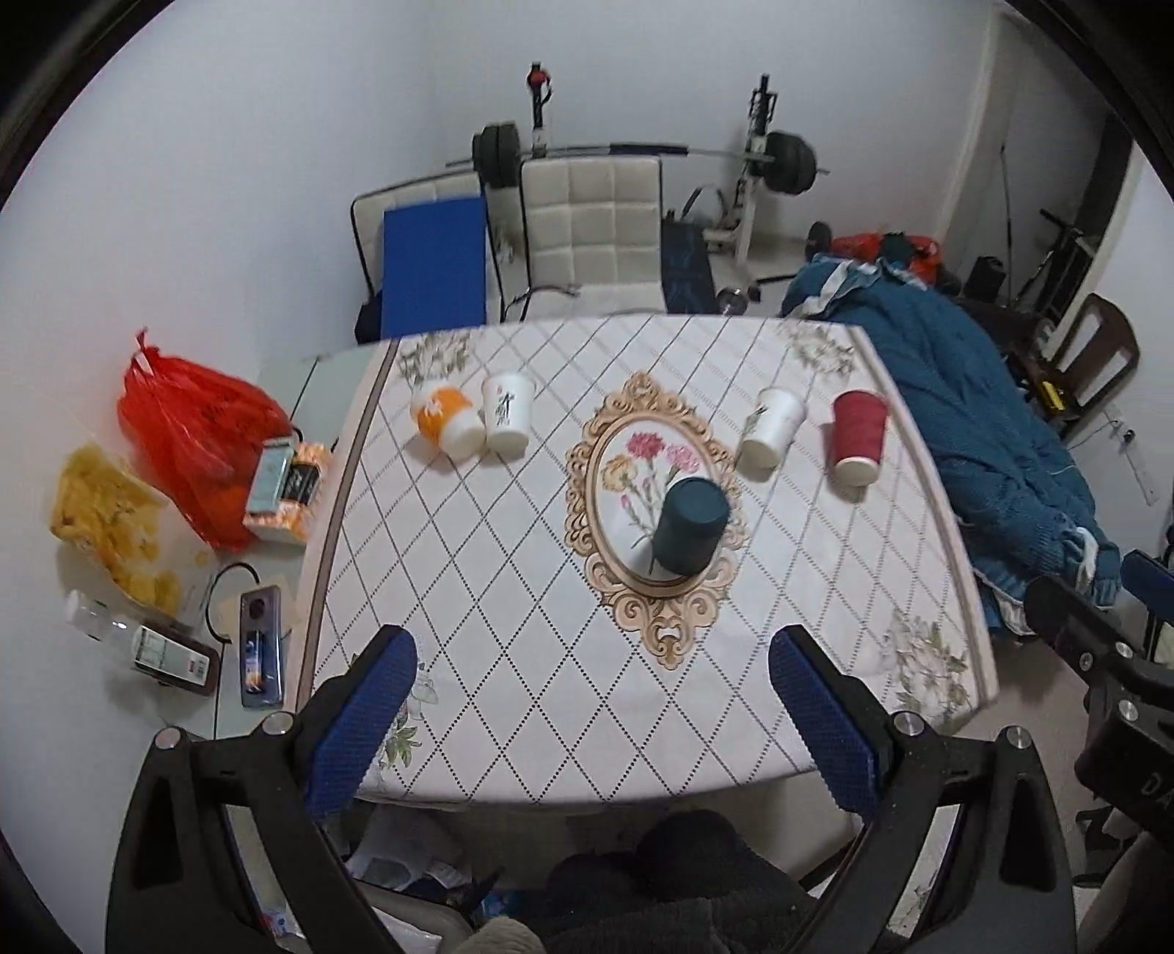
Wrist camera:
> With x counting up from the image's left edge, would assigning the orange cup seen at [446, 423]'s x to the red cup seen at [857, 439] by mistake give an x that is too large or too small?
too small
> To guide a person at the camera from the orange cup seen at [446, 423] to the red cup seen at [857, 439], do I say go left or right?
right
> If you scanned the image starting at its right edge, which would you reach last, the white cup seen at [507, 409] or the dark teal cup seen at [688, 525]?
the white cup
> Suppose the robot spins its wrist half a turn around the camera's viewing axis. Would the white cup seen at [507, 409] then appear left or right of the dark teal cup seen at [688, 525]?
right
